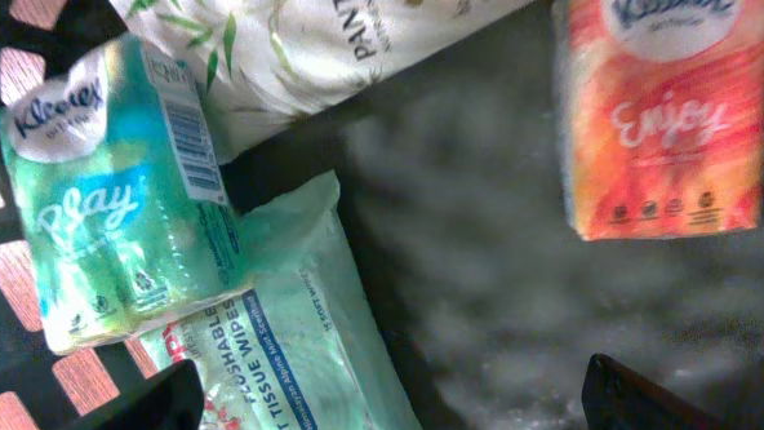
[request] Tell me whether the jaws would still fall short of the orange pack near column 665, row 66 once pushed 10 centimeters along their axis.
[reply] no
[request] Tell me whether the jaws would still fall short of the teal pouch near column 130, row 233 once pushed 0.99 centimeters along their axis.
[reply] yes
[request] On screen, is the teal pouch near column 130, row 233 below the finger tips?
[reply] no
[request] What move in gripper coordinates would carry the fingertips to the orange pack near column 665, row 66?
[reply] 7.5 centimeters to the right, 6.3 centimeters up and 5.2 centimeters forward
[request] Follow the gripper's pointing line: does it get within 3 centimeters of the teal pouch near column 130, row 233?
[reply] no
